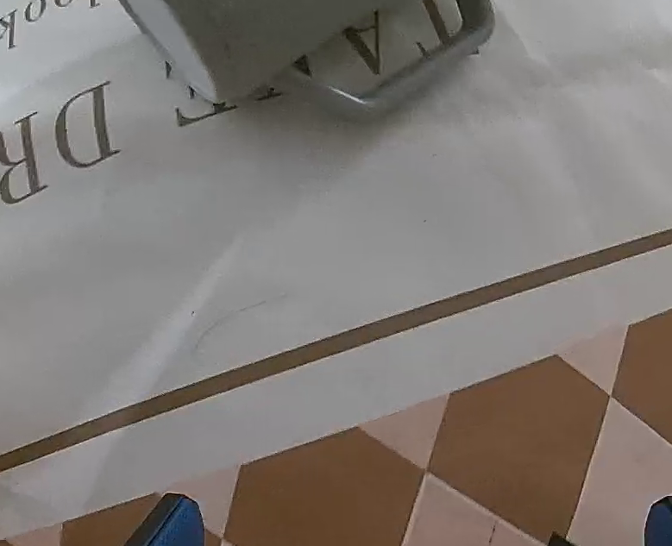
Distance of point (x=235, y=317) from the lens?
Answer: 24.1 cm
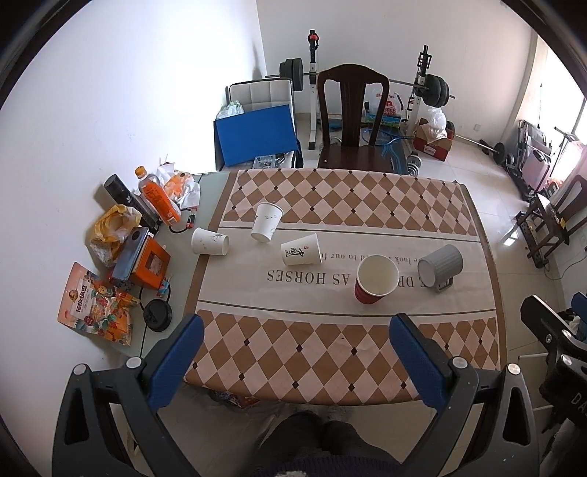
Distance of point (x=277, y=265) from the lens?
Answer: 57.7 cm
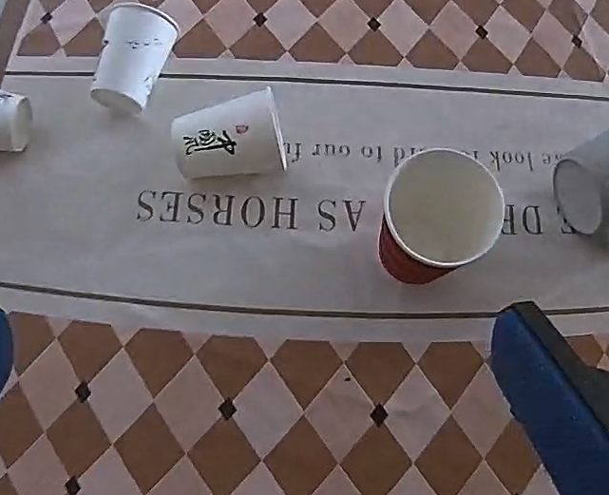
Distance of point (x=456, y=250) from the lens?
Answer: 44.6 cm
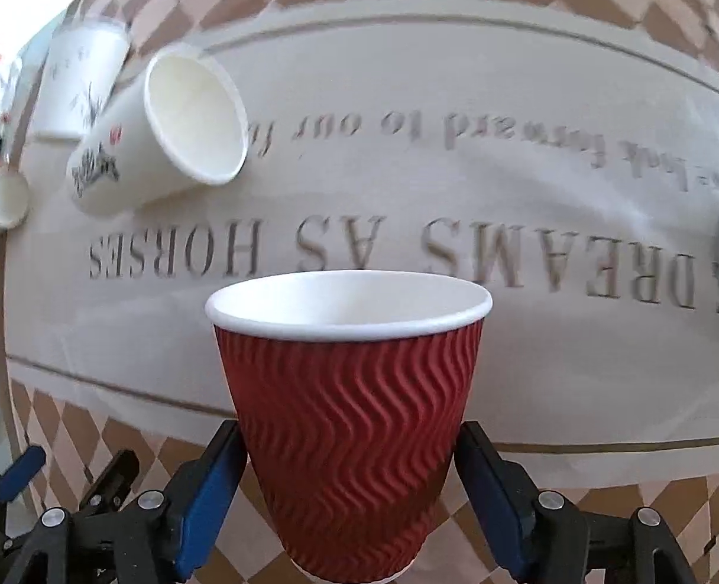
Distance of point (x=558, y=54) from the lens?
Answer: 14.5 cm
